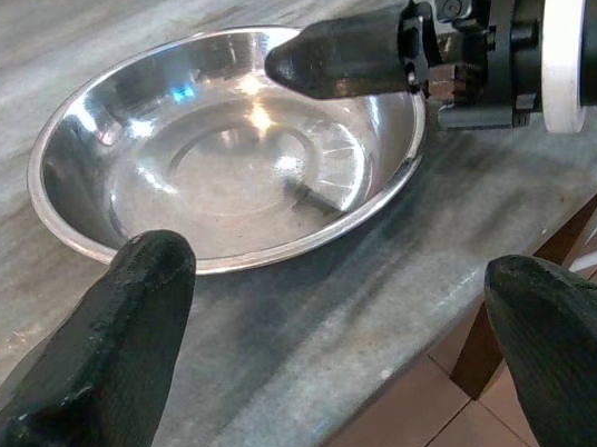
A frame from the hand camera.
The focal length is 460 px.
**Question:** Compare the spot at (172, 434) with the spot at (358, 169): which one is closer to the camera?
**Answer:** The spot at (172, 434)

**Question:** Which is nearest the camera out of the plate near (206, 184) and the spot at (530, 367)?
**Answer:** The spot at (530, 367)

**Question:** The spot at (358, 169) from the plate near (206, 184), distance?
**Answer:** 2.8 inches

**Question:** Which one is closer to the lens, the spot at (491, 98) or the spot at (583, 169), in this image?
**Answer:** The spot at (491, 98)

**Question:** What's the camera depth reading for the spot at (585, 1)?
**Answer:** 5.2 inches

